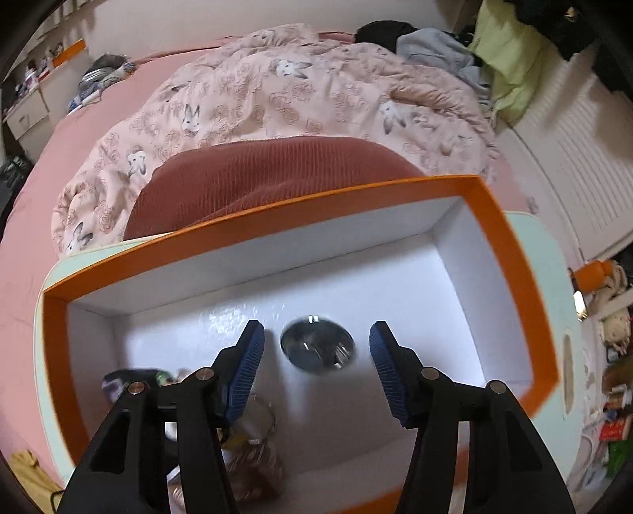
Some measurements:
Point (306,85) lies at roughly 13.0 inches from the camera.
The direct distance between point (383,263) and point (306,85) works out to 14.0 inches.
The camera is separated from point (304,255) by 5.2 inches.
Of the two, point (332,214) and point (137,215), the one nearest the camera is point (332,214).
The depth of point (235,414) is 2.6 inches.
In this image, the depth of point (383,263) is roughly 6.0 inches.
